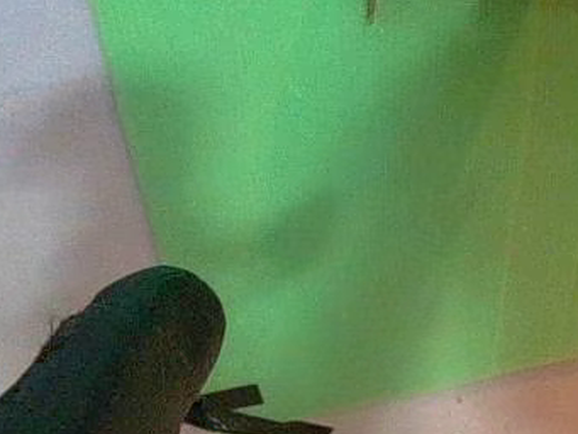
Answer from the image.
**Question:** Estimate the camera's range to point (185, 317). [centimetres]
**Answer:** 9.2 centimetres

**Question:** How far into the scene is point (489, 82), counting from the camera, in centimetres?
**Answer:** 27.3 centimetres

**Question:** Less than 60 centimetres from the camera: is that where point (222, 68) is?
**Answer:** yes

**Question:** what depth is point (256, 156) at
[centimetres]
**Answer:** 27.8 centimetres

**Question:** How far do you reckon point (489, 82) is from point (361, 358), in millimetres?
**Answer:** 156 millimetres

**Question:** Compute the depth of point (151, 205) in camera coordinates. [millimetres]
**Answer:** 284 millimetres

